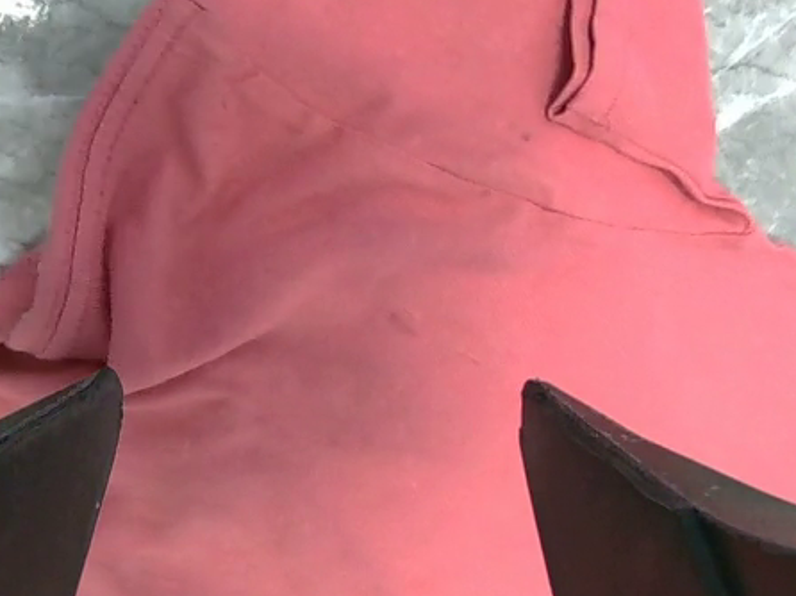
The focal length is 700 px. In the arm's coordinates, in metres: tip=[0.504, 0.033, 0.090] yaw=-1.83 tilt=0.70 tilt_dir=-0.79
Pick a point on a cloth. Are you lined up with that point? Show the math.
Cloth: pixel (404, 323)
Where the gripper would land, going straight down: (238, 306)
Offset right in the picture ≈ 0.056 m
Offset up in the picture ≈ -0.012 m
Picture right, in the arm's axes = (cos(yaw), sin(yaw)) = (cos(-1.83), sin(-1.83)) = (-0.256, -0.967)
Picture up, in the arm's axes = (-sin(yaw), cos(yaw)) = (0.967, -0.256)
Move = offset right × picture right + offset up × picture up = 0.056 × (-0.256, -0.967) + (-0.012) × (0.967, -0.256) = (-0.026, -0.051) m
Target = tip + move = (0.504, 0.033) + (-0.026, -0.051) = (0.478, -0.018) m
Distance to move = √((-0.026)² + (-0.051)²) = 0.057 m
Lined up (within 0.02 m)? 0.057 ≥ 0.02, so no
